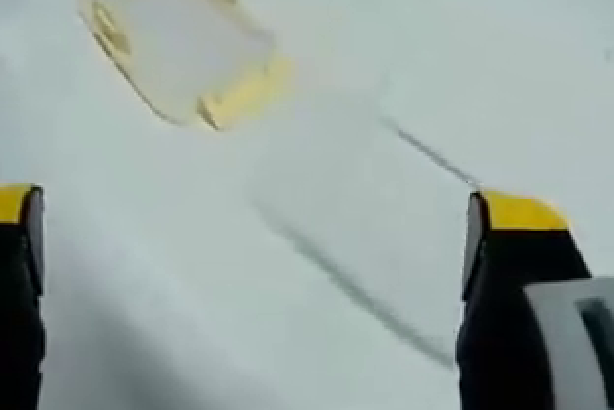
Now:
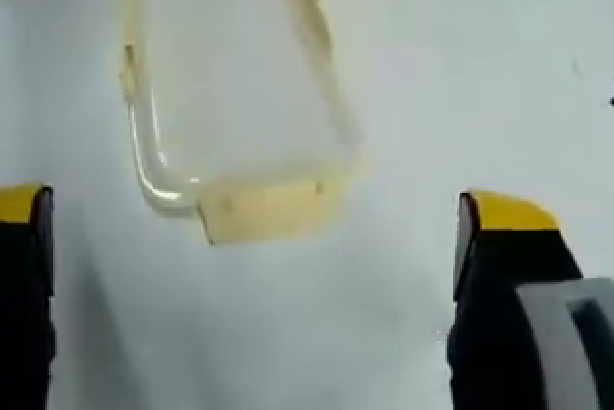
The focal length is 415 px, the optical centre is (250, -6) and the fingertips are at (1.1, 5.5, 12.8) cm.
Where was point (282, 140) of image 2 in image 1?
[230, 57]
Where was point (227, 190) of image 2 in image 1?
[210, 94]
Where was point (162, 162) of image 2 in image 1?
[162, 95]
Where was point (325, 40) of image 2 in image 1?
out of view
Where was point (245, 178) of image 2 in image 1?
[218, 83]
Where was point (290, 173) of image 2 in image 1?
[244, 71]
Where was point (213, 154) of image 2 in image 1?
[191, 81]
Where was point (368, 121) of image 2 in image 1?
[279, 29]
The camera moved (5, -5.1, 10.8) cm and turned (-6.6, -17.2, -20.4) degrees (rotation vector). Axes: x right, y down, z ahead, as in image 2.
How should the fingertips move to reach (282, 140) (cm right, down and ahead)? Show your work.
Match in image 1: (230, 57)
Lens distortion: small
With the camera's turn undone = (230, 57) rotated by (6.6, 17.2, 20.4) degrees = (341, 22)
Shift in y = 22 − 140 = -118 px
Pixels from centre = 22 − (-6) = 28 px
Depth = (focal length × move down − pixels from centre × move ahead) / shift = (415 × (-5.1) − 28 × 10.8) / (-118) = (-2116.5 − 302.4) / (-118) = -2418.9 / (-118) = 20.5 cm
Right of the camera ≈ 1.6 cm
Down from the camera ≈ 7.5 cm
From the fingertips = (right, down, depth) − fingertips = (1.6, 7.5, 20.5) − (1.1, 5.5, 12.8) = (0.5, 2.0, 7.7) cm
Would the fingertips close on that exact spot? no
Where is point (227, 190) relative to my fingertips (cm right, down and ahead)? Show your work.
Match in image 1: (210, 94)
Lens distortion: too large to triangulate
Depth by eye ≈ 17.3 cm
Right of the camera ≈ -1.1 cm
Down from the camera ≈ 8.8 cm
From the fingertips = (right, down, depth) − fingertips = (-1.1, 8.8, 17.3) − (1.1, 5.5, 12.8) = (-2.2, 3.3, 4.5) cm
Would the fingertips close on that exact spot? no
